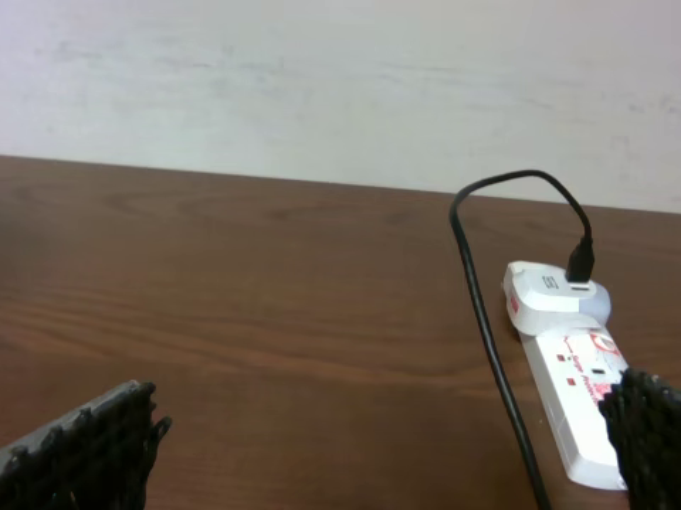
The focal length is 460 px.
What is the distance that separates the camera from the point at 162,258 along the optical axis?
1.478 ft

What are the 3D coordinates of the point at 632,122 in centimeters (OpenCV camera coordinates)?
(36.2, -16.5, 54.4)

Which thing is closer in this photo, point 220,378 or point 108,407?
point 108,407

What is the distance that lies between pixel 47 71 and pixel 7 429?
1.560 feet

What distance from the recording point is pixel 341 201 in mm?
570

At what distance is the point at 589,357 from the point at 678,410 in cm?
27.3

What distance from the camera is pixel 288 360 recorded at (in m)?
0.338

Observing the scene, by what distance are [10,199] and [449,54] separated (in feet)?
1.756

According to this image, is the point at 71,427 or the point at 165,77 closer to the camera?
the point at 71,427

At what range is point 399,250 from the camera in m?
0.474

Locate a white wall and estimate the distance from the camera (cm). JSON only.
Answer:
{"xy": [345, 85], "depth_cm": 56.1}

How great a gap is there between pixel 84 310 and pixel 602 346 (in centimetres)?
39.9

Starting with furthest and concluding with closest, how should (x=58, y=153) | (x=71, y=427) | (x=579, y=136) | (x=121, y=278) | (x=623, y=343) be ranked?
(x=58, y=153) > (x=579, y=136) > (x=121, y=278) > (x=623, y=343) > (x=71, y=427)

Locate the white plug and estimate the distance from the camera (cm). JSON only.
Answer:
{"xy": [554, 295], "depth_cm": 32.2}

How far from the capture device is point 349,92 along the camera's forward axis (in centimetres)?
56.5

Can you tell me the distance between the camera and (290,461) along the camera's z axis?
268 mm

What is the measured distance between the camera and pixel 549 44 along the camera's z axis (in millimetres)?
512

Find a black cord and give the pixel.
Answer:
[484, 322]

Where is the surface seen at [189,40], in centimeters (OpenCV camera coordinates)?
(-17.6, -25.2, 54.7)

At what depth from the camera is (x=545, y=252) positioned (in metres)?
0.474
